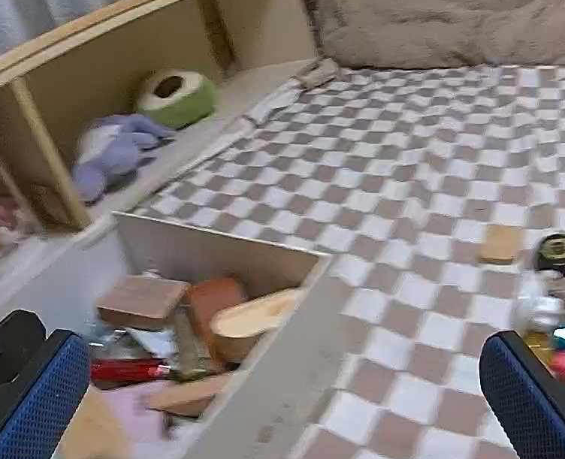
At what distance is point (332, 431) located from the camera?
33.5 centimetres

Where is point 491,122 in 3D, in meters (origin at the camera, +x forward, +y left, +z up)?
(0.654, -0.324, 0.162)

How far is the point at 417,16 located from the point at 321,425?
0.831 m

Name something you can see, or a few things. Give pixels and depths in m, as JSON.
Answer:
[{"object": "container", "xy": [223, 406], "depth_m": 0.246}, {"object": "checkered bed", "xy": [433, 166], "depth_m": 0.603}]

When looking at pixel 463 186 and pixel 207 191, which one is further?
pixel 207 191

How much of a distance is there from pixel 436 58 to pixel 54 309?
0.825m

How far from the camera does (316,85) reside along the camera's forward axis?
939 mm

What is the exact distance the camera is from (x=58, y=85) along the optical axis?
2.654ft

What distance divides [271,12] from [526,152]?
0.732m

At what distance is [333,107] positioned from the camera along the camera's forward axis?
84.3cm

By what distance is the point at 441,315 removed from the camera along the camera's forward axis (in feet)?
1.330

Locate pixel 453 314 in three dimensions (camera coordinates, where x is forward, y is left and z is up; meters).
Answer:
(0.402, -0.156, -0.079)

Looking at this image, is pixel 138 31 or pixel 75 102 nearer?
pixel 75 102

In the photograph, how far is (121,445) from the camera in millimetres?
245

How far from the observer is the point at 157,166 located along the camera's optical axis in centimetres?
78.1

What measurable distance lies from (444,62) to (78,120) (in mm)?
755

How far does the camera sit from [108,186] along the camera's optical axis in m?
0.742

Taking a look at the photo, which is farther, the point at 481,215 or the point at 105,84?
the point at 105,84
